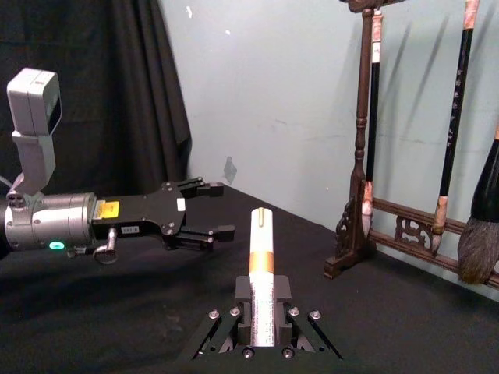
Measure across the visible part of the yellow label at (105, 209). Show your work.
Actual span ≈ 2.3 cm
Endpoints: (96, 209), (118, 209)
Span in the image = 118 − 96 = 22 px
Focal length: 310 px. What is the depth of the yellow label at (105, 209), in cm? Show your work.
Depth = focal length × actual span ÷ span in the image = 310 × 2.3 ÷ 22 = 32.4 cm
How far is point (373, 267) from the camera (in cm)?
42.6
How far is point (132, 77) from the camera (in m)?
0.876
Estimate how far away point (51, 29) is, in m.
0.758
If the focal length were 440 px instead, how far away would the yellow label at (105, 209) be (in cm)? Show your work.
Depth = focal length × actual span ÷ span in the image = 440 × 2.3 ÷ 22 = 46.0 cm
